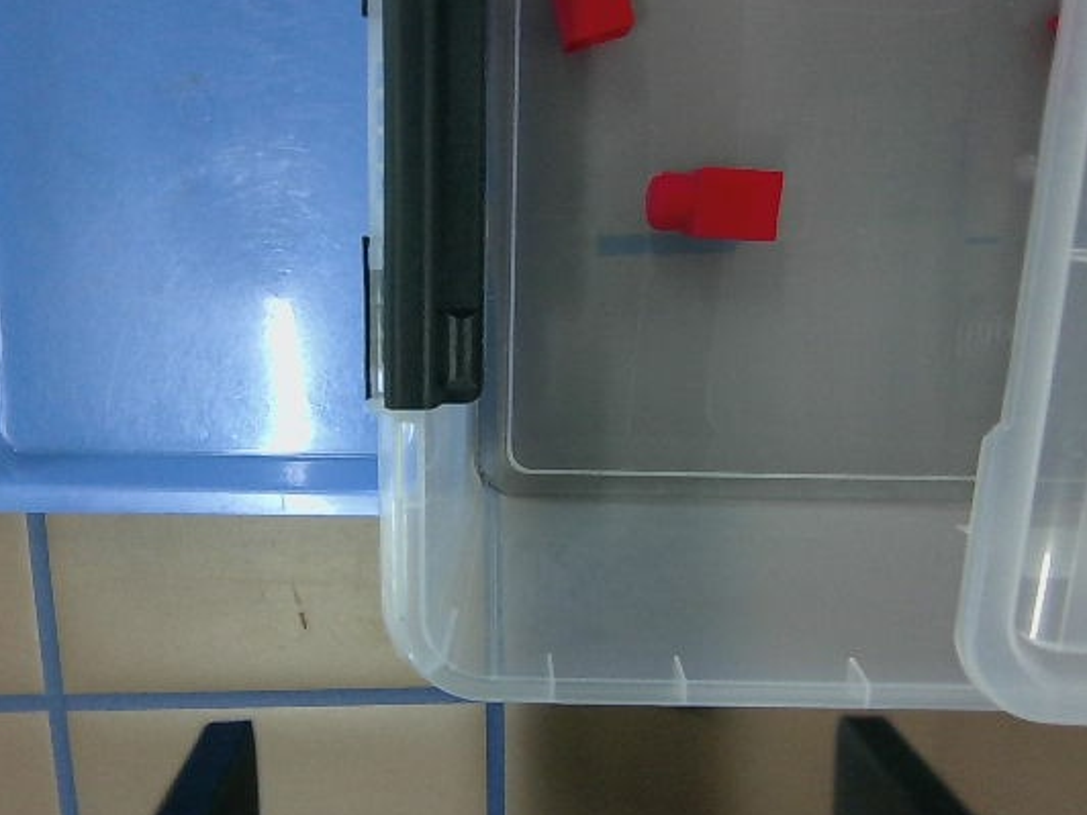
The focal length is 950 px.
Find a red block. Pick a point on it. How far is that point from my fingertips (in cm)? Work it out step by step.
Where the fingertips would meet: at (552, 727), depth ≈ 16.0 cm
Red block: at (716, 205), depth ≈ 42.5 cm
Ahead = object depth - fingertip depth = 42.5 - 16.0 = 26.5 cm
Right of the fingertips ≈ 9.3 cm
Down from the fingertips ≈ -13.8 cm
Straight-line distance = √(ahead² + right² + down²) = √(26.5² + 9.3² + (-13.8)²) = 31.3 cm
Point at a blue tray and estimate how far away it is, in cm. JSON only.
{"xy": [127, 72], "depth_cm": 45.6}
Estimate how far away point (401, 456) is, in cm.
31.2
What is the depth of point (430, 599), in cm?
32.8
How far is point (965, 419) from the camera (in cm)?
48.1
